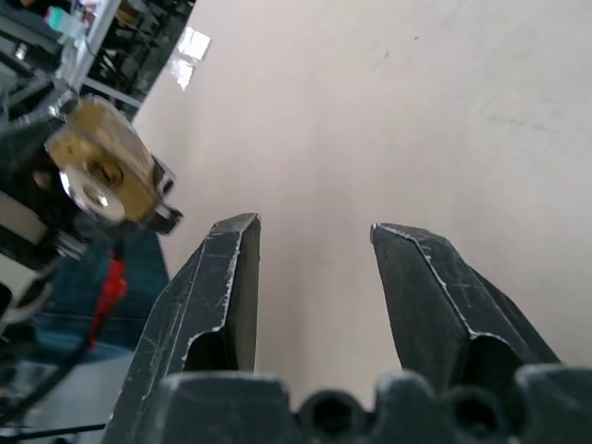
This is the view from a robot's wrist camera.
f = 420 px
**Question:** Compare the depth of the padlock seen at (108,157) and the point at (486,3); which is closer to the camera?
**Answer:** The padlock seen at (108,157) sits closer.

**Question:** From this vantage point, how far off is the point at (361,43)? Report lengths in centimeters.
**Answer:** The camera is 23.6 cm from the point at (361,43).

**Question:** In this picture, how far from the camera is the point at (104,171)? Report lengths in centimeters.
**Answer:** Roughly 14.3 cm.

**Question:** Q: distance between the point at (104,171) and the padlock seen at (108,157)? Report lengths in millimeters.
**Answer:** Straight line: 6 mm.

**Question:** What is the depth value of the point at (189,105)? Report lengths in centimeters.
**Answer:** Somewhere near 41.2 cm.

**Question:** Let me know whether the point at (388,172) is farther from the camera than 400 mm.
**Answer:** No

